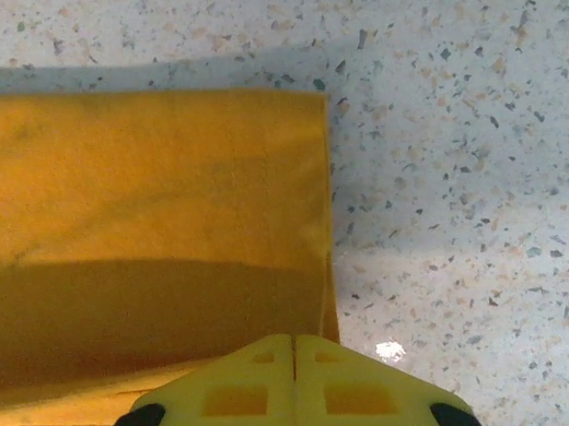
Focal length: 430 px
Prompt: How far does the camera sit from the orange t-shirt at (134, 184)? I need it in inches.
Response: 4.4in.

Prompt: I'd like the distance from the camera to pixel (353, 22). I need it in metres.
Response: 0.106m.

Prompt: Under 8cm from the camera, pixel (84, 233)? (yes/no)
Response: No.

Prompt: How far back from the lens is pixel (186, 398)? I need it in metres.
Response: 0.067m.

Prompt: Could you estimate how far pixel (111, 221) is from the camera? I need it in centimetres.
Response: 11.5cm.

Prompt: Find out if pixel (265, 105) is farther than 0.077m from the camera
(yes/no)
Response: Yes.

